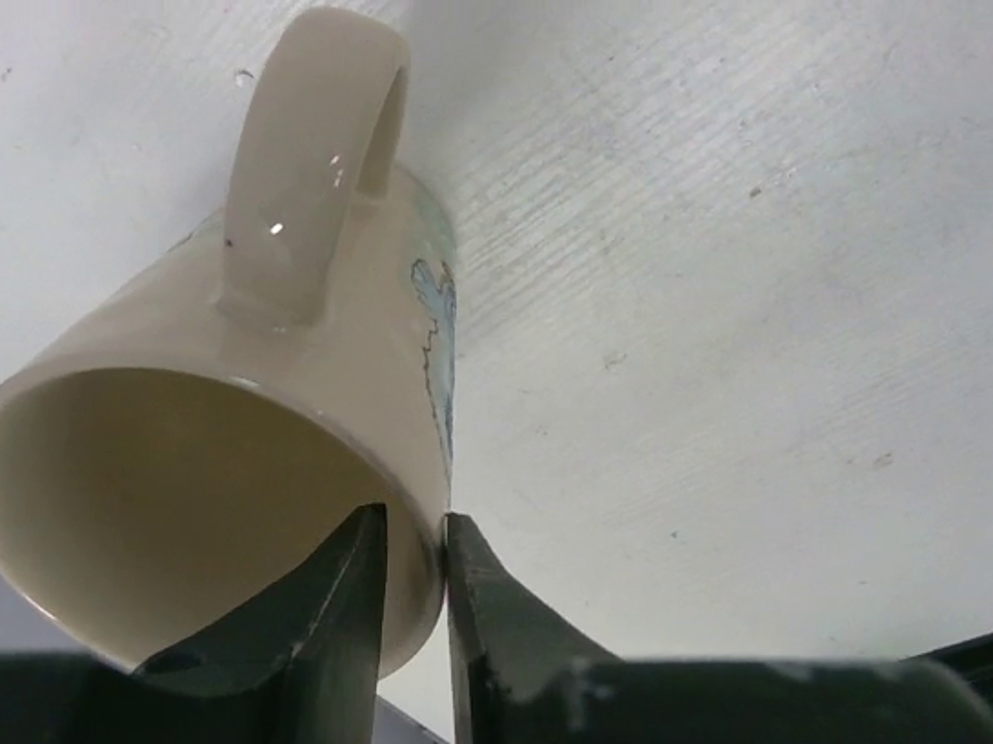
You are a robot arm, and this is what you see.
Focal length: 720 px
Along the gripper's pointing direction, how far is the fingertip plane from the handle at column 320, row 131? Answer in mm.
About 23 millimeters.
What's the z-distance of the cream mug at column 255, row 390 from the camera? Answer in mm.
About 113 millimeters.
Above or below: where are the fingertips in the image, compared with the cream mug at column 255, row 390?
Below.
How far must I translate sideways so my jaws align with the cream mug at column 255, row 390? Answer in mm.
23 millimeters to the left.
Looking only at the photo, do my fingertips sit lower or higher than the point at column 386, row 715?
Higher.
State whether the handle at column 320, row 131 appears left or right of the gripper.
Left.
